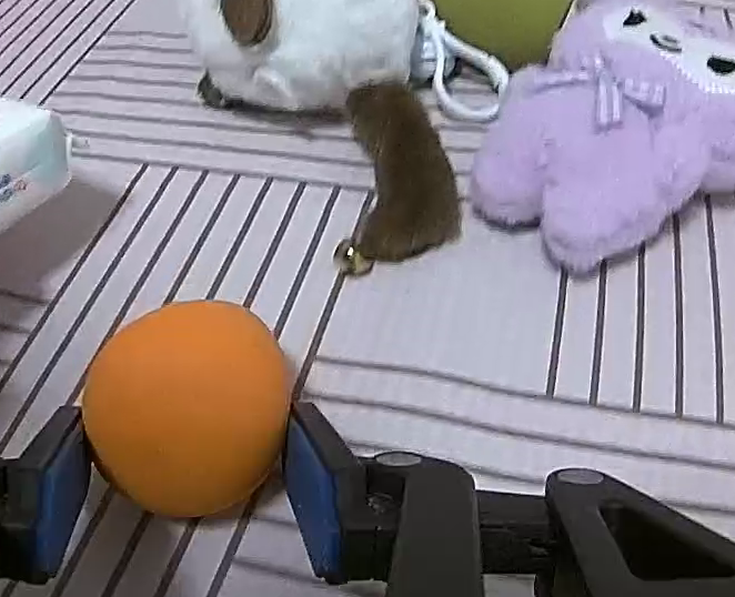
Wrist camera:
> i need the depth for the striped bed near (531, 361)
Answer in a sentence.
The striped bed near (531, 361) sits about 7.2 in away.
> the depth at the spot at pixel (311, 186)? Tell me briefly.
Estimated at 9.0 in.
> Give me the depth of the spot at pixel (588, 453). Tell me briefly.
Maybe 6.6 in.
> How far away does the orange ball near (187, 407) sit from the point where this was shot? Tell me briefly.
Estimated at 5.1 in.
